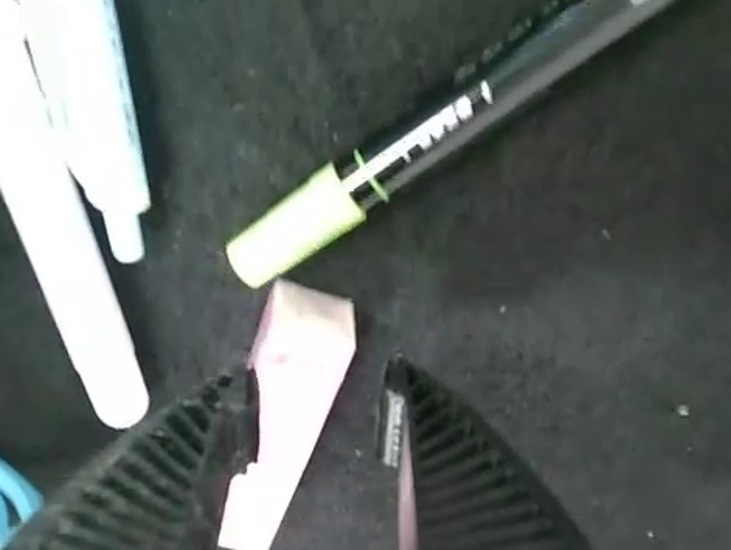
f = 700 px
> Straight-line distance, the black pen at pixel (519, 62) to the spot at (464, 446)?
~62 millimetres
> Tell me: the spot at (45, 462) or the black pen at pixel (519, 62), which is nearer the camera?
the black pen at pixel (519, 62)
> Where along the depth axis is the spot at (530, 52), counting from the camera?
~115 millimetres
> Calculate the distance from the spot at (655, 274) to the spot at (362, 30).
~73 millimetres
